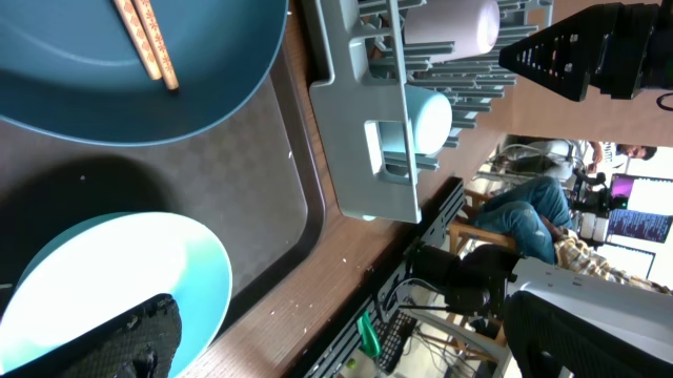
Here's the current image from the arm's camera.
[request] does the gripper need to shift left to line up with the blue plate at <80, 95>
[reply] yes
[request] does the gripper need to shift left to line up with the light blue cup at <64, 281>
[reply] yes
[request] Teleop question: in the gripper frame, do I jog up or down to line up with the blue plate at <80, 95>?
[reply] up
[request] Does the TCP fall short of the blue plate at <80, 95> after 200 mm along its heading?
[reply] no
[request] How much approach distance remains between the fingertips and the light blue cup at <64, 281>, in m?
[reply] about 0.085 m
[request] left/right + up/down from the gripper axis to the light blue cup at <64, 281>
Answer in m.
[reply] left: 0.163 m / down: 0.066 m
